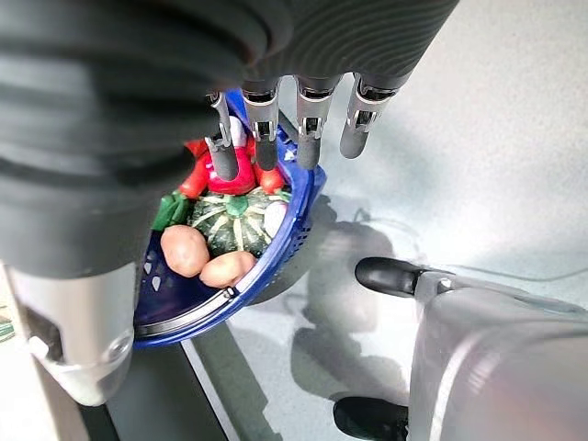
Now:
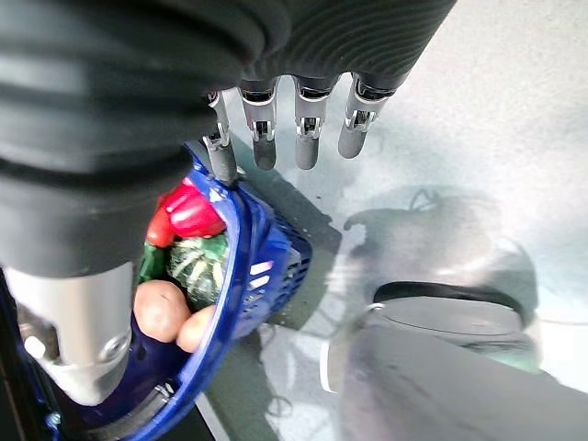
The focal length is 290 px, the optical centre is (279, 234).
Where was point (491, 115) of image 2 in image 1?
[472, 136]
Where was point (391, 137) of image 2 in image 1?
[392, 139]
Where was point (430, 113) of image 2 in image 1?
[425, 125]
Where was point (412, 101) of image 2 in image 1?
[414, 112]
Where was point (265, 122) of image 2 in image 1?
on the gripper
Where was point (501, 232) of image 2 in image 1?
[461, 230]
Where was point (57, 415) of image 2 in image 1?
hidden
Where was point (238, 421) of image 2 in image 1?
[221, 362]
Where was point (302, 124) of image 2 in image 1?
on the gripper
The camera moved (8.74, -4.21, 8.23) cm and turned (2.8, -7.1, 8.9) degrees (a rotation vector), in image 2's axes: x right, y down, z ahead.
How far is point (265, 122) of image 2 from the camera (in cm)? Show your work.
Match in image 1: it moves with the camera, so can't triangulate
Depth ≈ 15.6 cm
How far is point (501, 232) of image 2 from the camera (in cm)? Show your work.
Match in image 1: (461, 230)
Lens distortion: small
With the camera's turn undone = (461, 230) rotated by (-2.8, 7.1, -8.9) degrees = (513, 211)
Shift in y = 211 - 232 = -21 px
Pixels from centre = 211 - 234 = -23 px
Depth = (focal length * move down - pixels from centre * move ahead) / shift = (290 * (-4.21) - (-23) * 8.23) / (-21) = (-1220.9 - (-189.29)) / (-21) = -1031.61 / (-21) = 49.1 cm
